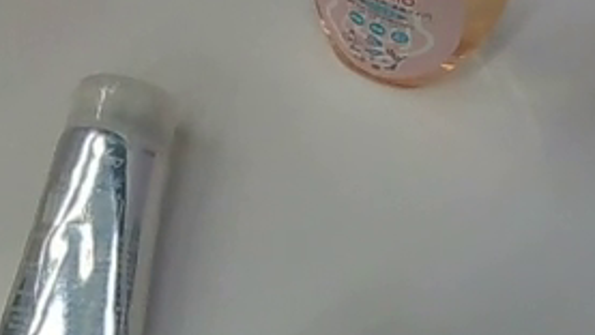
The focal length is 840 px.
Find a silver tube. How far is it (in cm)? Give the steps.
Location: (76, 318)
Opposite edges: (7, 305), (147, 324)
Span in the image = √((147 − 7)² + (324 − 305)²) = 141 px
True span ≈ 5.9 cm
Depth = focal length × true span / span in the image = 840 × 5.9 / 141 = 35.1 cm
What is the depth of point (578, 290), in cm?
37.0
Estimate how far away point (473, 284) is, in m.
0.372
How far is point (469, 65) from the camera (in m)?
0.408
